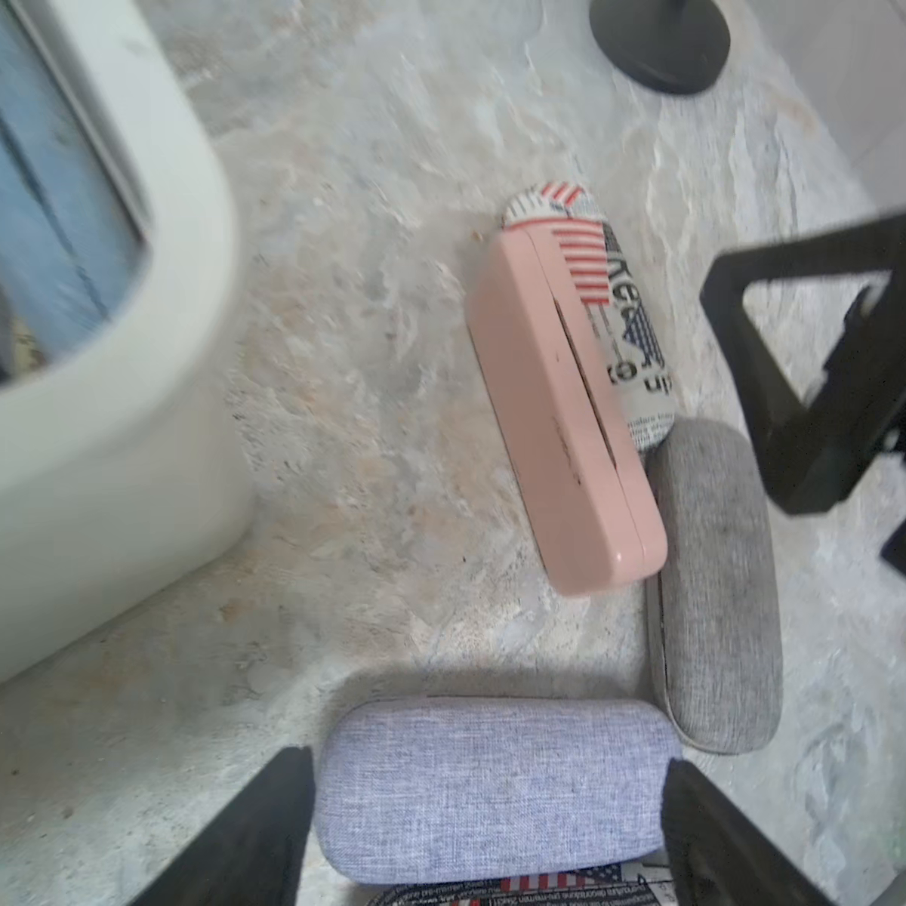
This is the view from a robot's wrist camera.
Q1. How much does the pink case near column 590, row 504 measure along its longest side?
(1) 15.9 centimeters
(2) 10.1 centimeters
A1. 1

